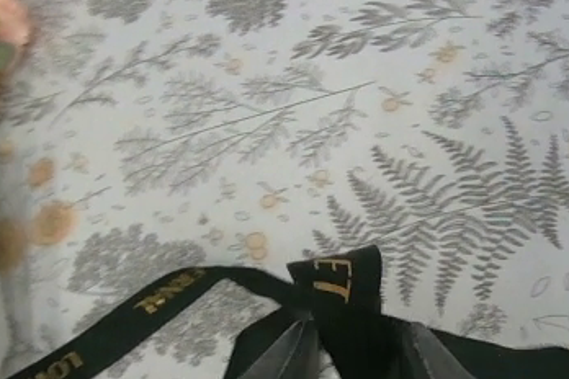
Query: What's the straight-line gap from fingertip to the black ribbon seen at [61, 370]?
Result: ~271 mm
